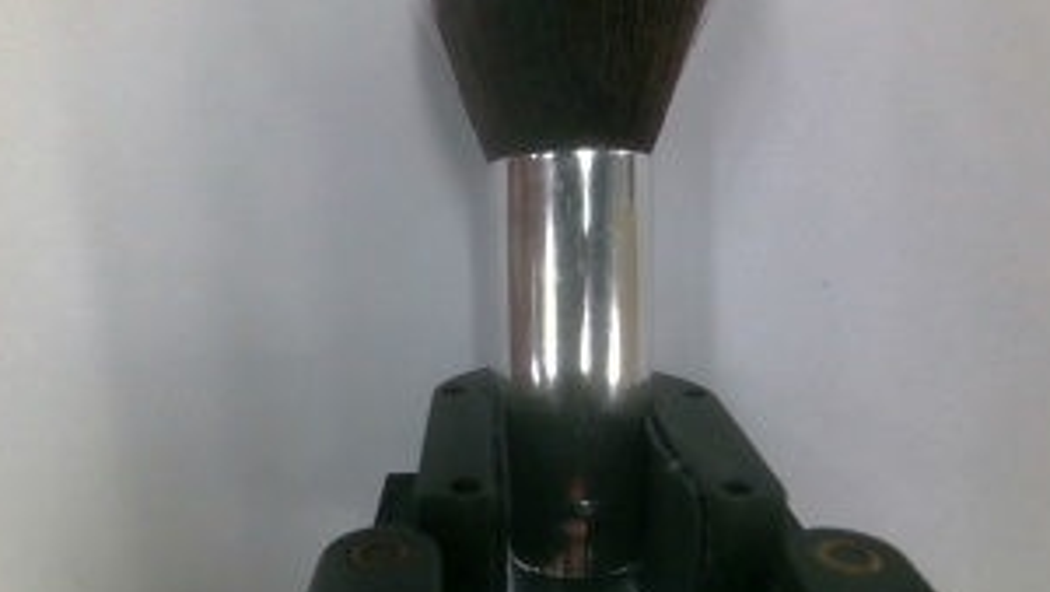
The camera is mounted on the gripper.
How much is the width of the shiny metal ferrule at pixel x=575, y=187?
15 mm
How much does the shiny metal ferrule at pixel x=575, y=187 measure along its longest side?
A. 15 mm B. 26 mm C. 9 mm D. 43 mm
D
